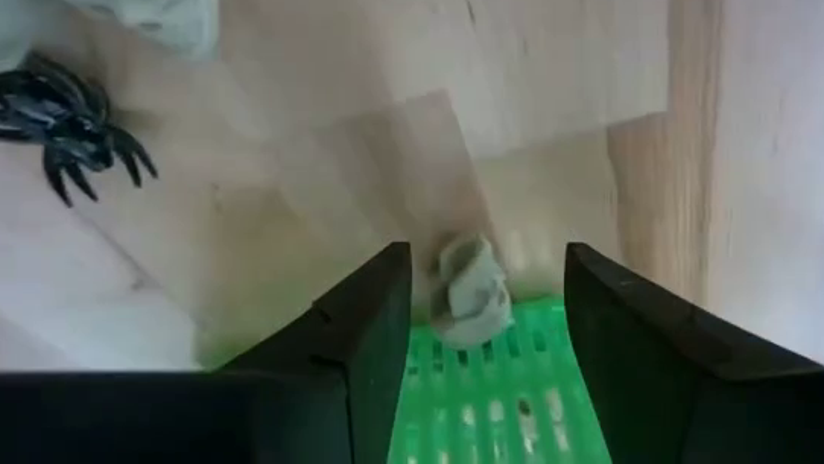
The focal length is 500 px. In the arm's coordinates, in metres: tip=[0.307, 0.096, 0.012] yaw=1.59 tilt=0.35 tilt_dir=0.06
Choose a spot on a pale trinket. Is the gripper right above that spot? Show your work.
Pale trinket: pixel (470, 286)
Going straight down, the gripper lands at: (494, 219)
Error right in the image ≈ -0.005 m
Error up in the image ≈ -0.019 m
Image right, in the arm's axes = (cos(yaw), sin(yaw)) = (cos(1.59), sin(1.59)) = (-0.019, 1.000)
Image up, in the arm's axes = (-sin(yaw), cos(yaw)) = (-1.000, -0.019)
Move = error right × image right + error up × image up = -0.005 × (-0.019, 1.000) + (-0.019) × (-1.000, -0.019) = (0.019, -0.005) m
Target = tip + move = (0.307, 0.096) + (0.019, -0.005) = (0.326, 0.091) m
Length of the move = √(0.019² + (-0.005)²) = 0.01965 m
Lined up (within 0.02 m)? 0.01965 < 0.02, so yes
